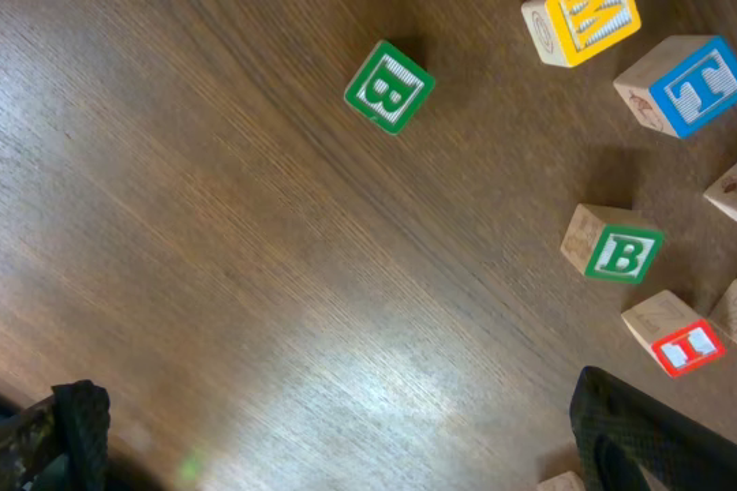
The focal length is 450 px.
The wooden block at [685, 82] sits 20.2 centimeters from the gripper's fingertips.
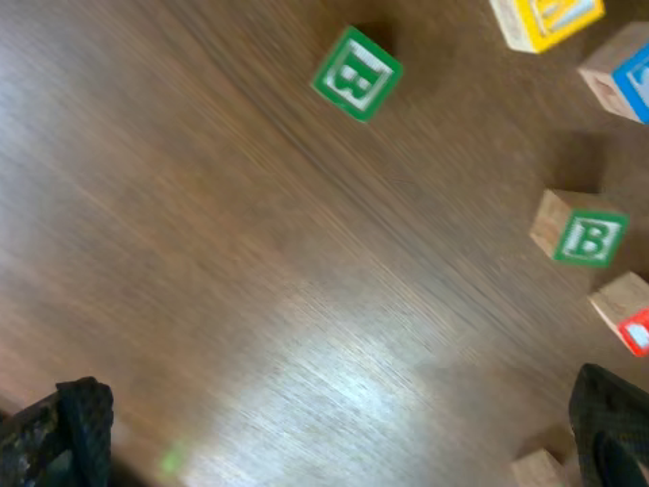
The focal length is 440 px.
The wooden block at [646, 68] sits 19.5 centimeters from the gripper's fingertips.
